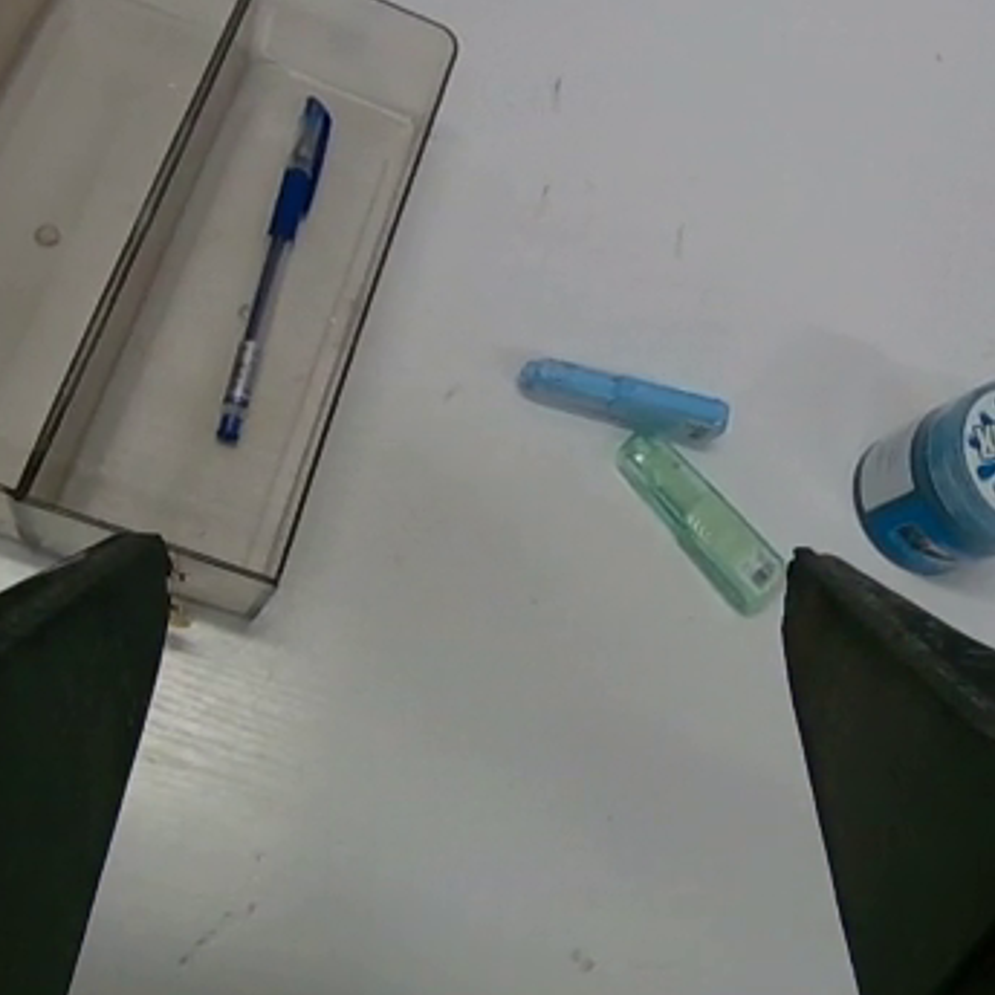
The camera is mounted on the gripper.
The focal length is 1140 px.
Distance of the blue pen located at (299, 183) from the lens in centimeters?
~44.2 centimetres.
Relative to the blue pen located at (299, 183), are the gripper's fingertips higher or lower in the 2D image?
Lower.
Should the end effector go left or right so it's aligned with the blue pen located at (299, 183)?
Left.
